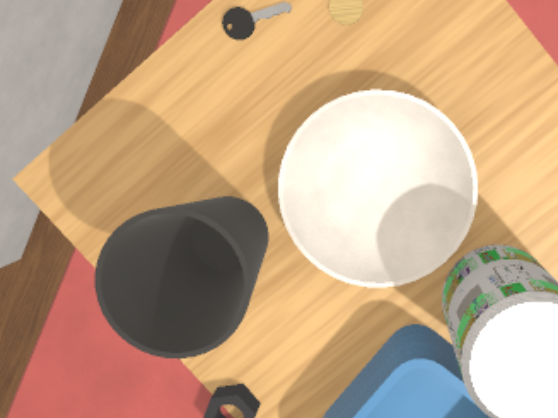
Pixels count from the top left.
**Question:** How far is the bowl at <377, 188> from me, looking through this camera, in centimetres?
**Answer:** 39.7 centimetres

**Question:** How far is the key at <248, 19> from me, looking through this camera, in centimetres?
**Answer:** 39.3 centimetres

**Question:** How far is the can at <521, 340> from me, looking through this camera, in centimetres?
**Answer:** 29.2 centimetres

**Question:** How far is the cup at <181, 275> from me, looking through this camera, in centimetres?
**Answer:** 39.6 centimetres

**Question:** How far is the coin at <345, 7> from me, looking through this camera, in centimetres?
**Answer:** 38.3 centimetres

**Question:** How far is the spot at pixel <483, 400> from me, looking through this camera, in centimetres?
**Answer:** 30.1 centimetres

